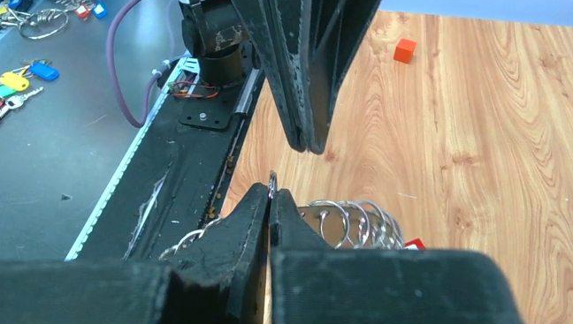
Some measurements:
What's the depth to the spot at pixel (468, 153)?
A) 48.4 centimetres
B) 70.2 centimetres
A
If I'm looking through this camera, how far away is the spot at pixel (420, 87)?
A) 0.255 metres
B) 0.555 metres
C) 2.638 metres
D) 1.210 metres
B
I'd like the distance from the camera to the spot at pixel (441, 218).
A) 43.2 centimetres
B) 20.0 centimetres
A
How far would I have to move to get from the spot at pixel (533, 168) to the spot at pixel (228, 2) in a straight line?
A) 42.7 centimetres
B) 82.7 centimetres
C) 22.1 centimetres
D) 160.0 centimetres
A
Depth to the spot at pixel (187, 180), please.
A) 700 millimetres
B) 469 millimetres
B
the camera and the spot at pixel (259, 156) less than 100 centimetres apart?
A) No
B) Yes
B
